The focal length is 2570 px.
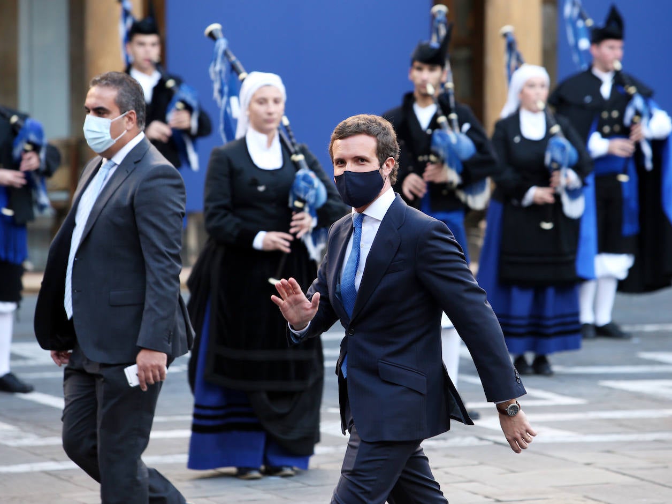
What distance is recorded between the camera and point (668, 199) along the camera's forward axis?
75.4 ft

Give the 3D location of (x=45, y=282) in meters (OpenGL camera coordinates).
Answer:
(-1.11, -0.12, -9.85)

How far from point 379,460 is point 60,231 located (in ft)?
7.44

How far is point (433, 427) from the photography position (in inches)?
326

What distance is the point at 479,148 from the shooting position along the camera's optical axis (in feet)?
53.6

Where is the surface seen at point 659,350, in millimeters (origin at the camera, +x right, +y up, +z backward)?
(2687, -816, -21365)

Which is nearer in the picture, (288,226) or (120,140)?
(120,140)

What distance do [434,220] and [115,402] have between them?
5.40ft

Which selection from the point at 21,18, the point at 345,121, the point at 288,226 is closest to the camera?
the point at 345,121

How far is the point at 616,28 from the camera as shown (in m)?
22.2

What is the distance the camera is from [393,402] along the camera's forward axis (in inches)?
323

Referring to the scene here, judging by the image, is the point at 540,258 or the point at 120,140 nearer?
the point at 120,140

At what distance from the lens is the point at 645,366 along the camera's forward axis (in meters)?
19.8

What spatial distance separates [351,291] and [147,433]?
1.46 m

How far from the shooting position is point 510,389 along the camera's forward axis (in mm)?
8084

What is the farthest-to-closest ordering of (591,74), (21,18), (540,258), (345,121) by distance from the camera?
(21,18) → (591,74) → (540,258) → (345,121)

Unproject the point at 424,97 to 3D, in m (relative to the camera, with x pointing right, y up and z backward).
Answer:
(0.55, 0.97, -16.15)

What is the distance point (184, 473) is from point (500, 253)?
6.14 metres

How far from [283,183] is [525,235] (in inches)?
229

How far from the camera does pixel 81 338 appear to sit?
31.6ft

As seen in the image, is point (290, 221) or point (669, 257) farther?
point (669, 257)

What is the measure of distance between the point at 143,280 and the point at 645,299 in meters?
19.4

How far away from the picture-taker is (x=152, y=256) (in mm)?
9487
